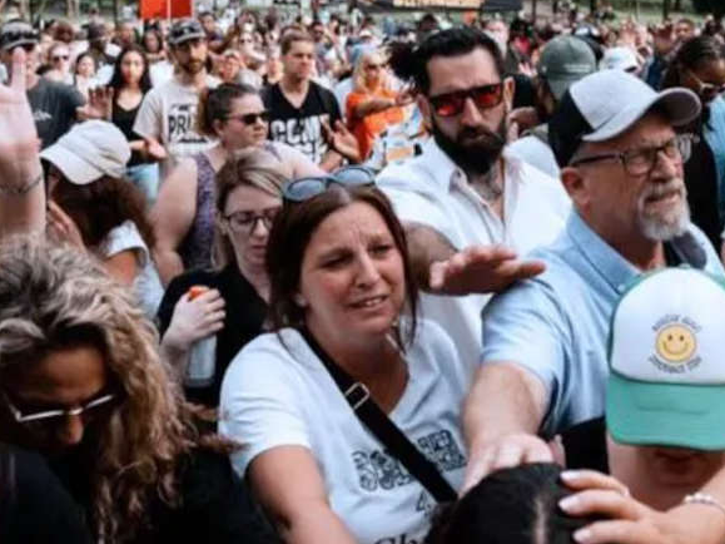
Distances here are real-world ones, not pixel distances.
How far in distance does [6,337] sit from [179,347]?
126cm

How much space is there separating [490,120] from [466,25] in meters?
0.33

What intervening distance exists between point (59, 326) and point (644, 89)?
1.11 m

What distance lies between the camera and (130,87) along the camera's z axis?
9.81m

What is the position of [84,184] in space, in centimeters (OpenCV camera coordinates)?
(-65, -20, 396)

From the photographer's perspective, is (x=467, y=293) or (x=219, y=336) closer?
(x=467, y=293)

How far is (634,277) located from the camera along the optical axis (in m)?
2.68

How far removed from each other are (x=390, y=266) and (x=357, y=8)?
2492 centimetres

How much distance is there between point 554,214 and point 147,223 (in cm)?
102

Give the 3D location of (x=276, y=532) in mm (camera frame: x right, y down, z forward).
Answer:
(-120, 362, 2284)

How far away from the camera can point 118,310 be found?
222cm

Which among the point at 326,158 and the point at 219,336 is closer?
the point at 219,336

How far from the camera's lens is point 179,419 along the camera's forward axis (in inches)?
91.2

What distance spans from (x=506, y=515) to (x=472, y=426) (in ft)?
2.01

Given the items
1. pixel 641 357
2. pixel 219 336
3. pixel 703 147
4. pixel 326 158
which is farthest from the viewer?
pixel 326 158

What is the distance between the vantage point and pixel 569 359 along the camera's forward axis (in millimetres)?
2511

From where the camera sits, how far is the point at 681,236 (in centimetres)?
280

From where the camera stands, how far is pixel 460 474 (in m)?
2.51

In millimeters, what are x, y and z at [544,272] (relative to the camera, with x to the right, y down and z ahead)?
(281, 1, 2533)

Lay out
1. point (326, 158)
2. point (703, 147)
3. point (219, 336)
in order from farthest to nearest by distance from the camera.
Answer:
point (326, 158) > point (703, 147) > point (219, 336)

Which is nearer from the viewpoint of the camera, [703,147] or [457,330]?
[457,330]

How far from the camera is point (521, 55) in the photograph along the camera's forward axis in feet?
57.3

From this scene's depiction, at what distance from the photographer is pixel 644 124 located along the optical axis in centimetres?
274
